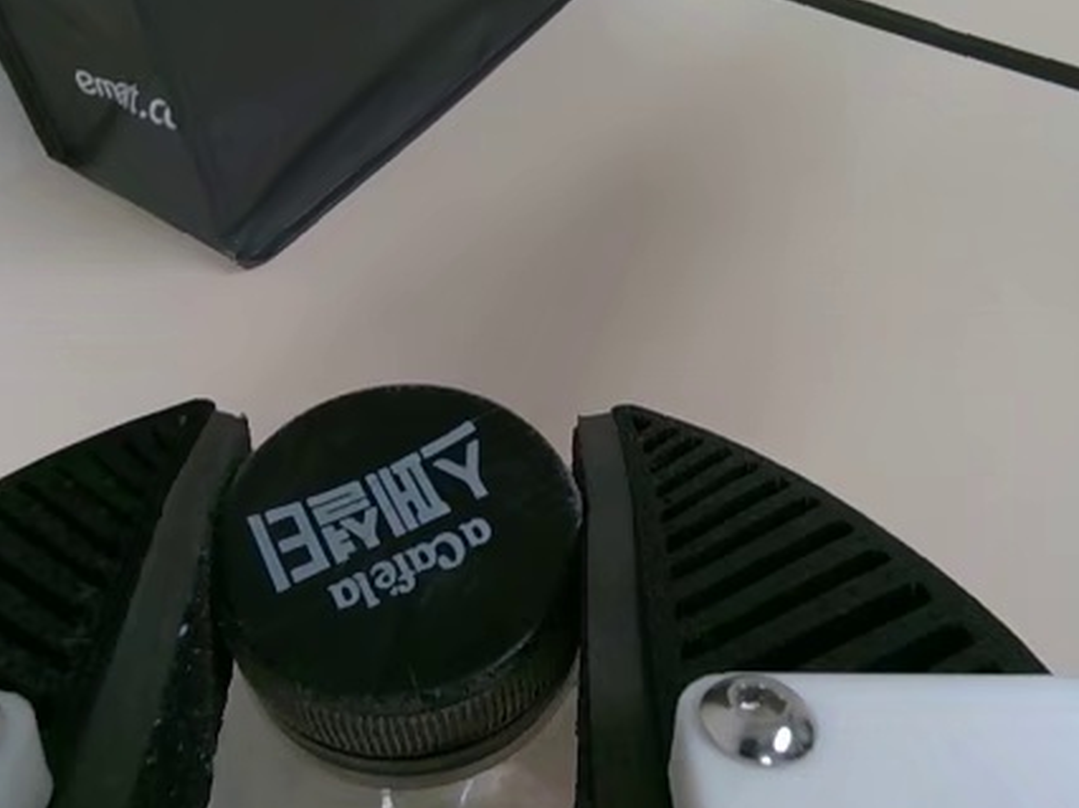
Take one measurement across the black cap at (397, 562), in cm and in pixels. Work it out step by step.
Physical size ~ 4.1 cm
Edges: (397, 388), (397, 771)
Size in the image = 771 - 388 = 383 px
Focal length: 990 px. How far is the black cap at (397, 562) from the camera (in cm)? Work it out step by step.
Depth = focal length * physical size / size in the image = 990 * 4.1 / 383 = 10.6 cm
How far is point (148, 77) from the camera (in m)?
0.340
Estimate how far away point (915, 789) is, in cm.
6.3
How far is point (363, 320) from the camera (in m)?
0.369
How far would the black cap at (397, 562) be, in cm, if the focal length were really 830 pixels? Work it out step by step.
Depth = focal length * physical size / size in the image = 830 * 4.1 / 383 = 8.9 cm
